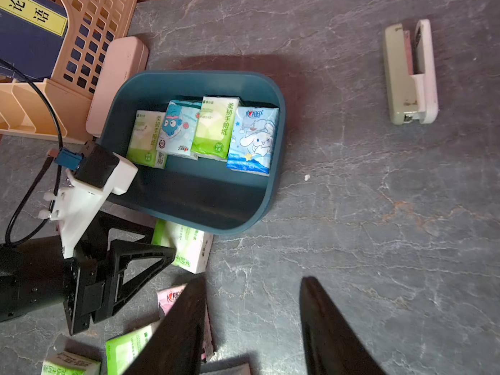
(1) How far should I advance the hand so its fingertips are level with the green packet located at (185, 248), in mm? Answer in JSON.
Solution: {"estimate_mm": 144}
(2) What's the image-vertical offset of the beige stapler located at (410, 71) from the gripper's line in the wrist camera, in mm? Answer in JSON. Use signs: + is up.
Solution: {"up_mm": 48}
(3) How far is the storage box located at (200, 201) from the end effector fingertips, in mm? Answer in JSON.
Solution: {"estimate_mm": 231}
